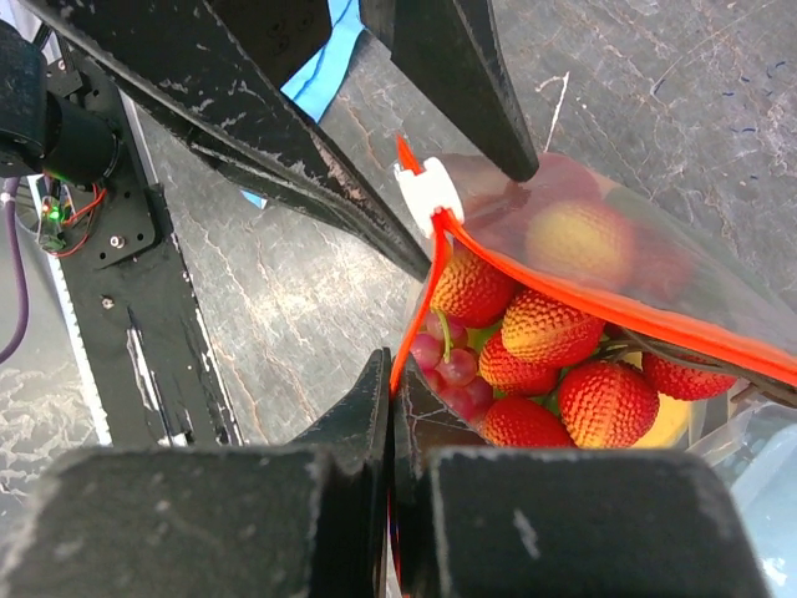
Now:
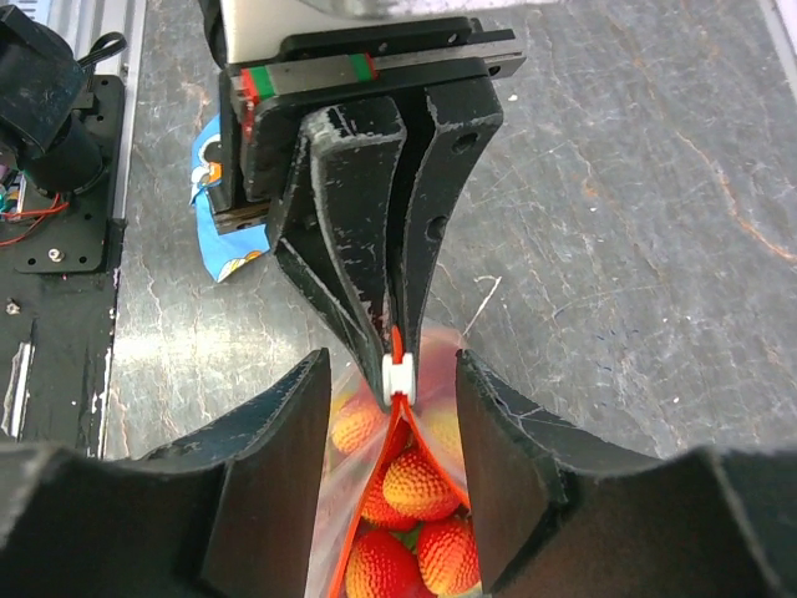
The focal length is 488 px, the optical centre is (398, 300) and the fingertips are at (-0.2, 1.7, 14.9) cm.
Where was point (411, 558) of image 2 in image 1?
[554, 419]
